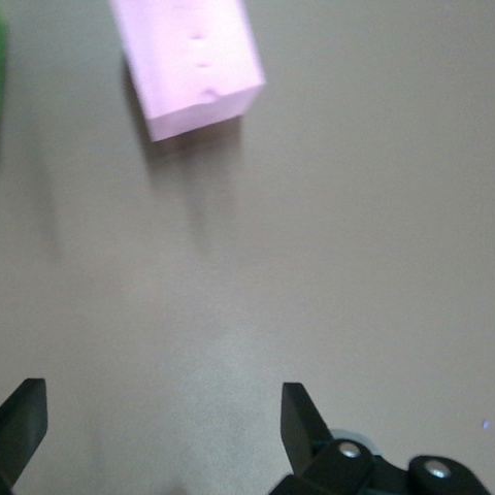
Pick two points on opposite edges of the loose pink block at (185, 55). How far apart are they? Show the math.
True size ≈ 6.3 cm
Edge pixels: (130, 71), (252, 36)
Apparent size = sqrt((252 - 130)^2 + (71 - 36)^2) = 127 px
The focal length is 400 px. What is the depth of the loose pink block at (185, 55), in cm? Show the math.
Distance from the camera = focal length * true size / apparent size = 400 * 6.3 / 127 = 19.8 cm
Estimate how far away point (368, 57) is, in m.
0.258
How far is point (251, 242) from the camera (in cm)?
26.6
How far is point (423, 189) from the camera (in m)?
0.270
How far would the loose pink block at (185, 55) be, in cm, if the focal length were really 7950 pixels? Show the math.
Distance from the camera = focal length * true size / apparent size = 7950 * 6.3 / 127 = 394.4 cm
